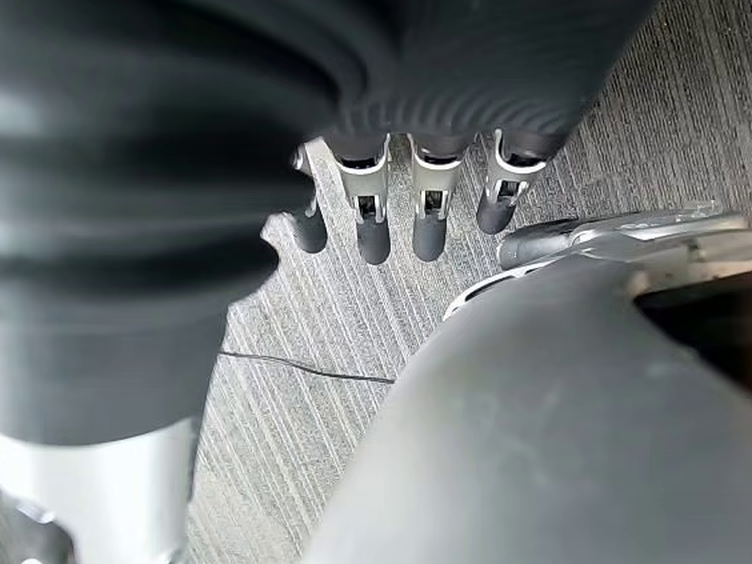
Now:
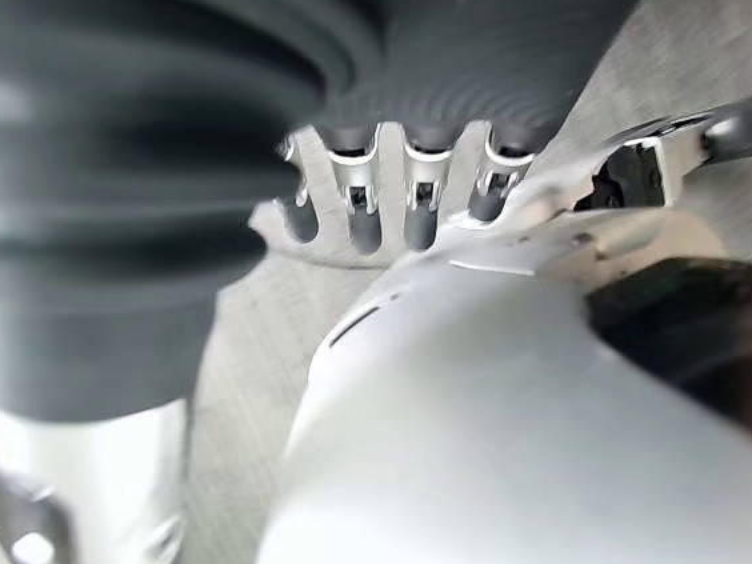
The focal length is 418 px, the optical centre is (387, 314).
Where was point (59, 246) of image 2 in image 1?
on the gripper
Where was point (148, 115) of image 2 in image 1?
on the gripper
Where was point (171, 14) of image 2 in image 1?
on the gripper
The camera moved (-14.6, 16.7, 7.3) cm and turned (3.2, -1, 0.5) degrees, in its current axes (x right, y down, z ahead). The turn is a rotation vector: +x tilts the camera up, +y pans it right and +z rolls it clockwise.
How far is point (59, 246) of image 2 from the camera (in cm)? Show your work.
In image 1: it moves with the camera, so can't triangulate
Depth by eye ≈ 4.4 cm
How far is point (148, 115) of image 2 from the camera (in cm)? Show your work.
In image 1: it moves with the camera, so can't triangulate
Depth by eye ≈ 4.1 cm
